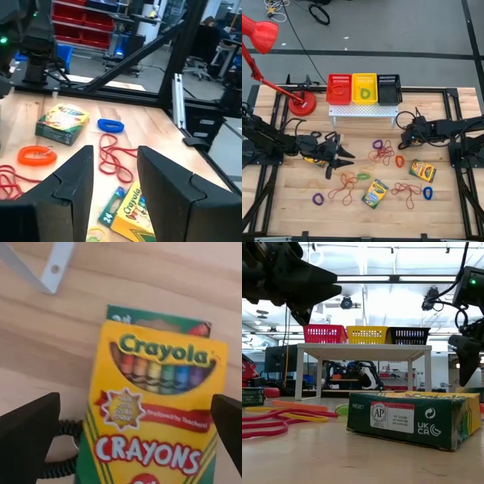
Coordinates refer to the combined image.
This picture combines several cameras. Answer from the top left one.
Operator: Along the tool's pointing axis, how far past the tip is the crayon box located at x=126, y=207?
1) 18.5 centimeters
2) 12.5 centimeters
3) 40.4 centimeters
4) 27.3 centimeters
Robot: 2
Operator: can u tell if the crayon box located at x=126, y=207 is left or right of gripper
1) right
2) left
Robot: 1
